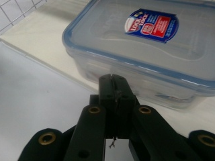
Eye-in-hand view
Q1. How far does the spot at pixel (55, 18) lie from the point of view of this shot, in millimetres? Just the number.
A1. 219

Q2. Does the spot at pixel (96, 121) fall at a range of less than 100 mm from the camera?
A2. Yes

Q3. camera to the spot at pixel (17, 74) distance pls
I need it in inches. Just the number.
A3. 7.0

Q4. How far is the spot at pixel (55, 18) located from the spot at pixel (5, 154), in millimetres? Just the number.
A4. 189

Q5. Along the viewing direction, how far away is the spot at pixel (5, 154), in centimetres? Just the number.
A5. 12.7

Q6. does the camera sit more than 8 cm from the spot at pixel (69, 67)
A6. Yes

